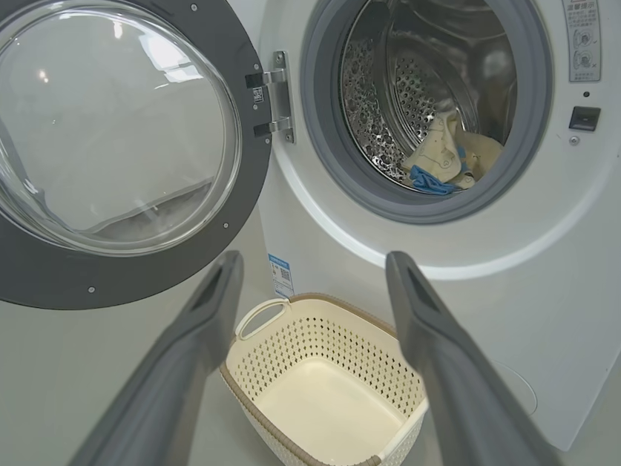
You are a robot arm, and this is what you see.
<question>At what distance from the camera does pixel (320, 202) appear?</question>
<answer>about 23.5 inches</answer>
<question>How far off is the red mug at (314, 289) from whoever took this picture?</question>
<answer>No red mug in view, so I can't say.</answer>
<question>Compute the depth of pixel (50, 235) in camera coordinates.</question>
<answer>about 14.9 inches</answer>
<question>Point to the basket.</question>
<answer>(271, 377)</answer>
